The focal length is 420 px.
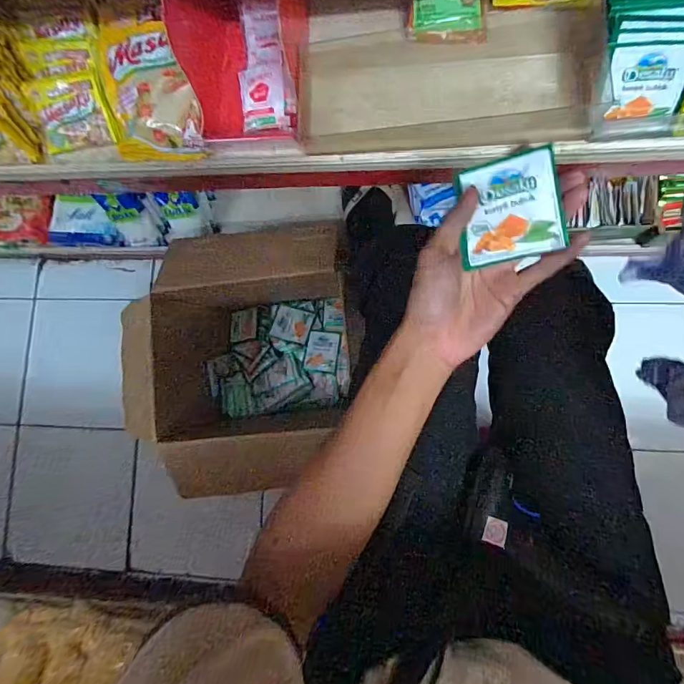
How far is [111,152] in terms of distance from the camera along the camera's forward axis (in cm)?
51.0

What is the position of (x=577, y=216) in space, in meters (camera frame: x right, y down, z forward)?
(0.430, -0.228, 0.695)

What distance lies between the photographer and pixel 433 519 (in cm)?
38.0

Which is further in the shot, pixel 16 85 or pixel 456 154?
pixel 16 85

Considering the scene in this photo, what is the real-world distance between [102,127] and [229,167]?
15.1cm

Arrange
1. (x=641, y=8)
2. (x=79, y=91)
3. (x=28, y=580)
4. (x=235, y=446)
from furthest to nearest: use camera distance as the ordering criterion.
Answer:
(x=28, y=580)
(x=235, y=446)
(x=79, y=91)
(x=641, y=8)

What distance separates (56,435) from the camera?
3.945 ft

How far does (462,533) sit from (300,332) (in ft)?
1.943

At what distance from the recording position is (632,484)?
0.384 m

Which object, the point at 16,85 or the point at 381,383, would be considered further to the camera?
the point at 16,85

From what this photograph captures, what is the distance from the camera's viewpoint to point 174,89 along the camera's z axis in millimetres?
453

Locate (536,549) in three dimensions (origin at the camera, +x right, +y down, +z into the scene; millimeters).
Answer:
(174, 181, 373)

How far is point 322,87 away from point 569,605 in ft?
1.795

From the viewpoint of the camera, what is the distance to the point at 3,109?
1.583ft

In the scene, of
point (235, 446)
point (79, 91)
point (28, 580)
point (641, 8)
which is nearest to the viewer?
point (641, 8)

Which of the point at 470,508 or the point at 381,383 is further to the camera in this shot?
the point at 470,508

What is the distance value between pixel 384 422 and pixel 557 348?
0.667 feet

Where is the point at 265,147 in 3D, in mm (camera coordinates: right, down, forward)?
(-85, -224, 467)

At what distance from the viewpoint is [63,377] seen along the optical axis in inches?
47.56

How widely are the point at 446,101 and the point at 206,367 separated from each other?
685 mm

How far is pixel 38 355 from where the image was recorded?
1.124m

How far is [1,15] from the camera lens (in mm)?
460

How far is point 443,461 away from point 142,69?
52.1cm
